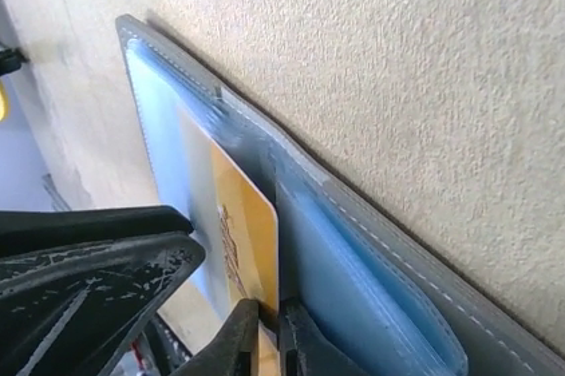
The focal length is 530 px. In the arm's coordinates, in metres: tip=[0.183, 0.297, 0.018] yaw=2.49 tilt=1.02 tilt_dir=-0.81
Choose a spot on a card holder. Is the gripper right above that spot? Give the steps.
Card holder: at (388, 304)
Going straight down, the gripper lands at: (269, 307)
Error right in the image ≈ 0.039 m
Error up in the image ≈ 0.039 m
Image right, in the arm's axes = (cos(yaw), sin(yaw)) = (cos(2.49), sin(2.49)) = (-0.795, 0.606)
Image up, in the arm's axes = (-sin(yaw), cos(yaw)) = (-0.606, -0.795)
Move = error right * image right + error up * image up = 0.039 * (-0.795, 0.606) + 0.039 * (-0.606, -0.795) = (-0.055, -0.007) m
Target = tip + move = (0.183, 0.297) + (-0.055, -0.007) = (0.128, 0.290) m
Length of the move = sqrt((-0.055)^2 + (-0.007)^2) = 0.055 m
Lined up (within 0.02 m)? 0.055 >= 0.02, so no
